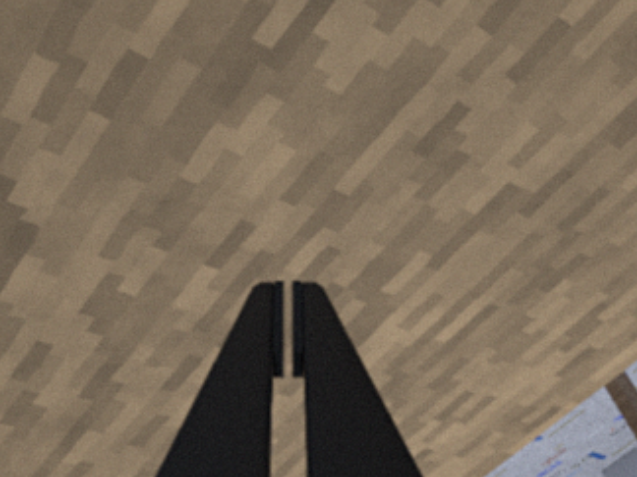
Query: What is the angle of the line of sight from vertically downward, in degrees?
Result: 46
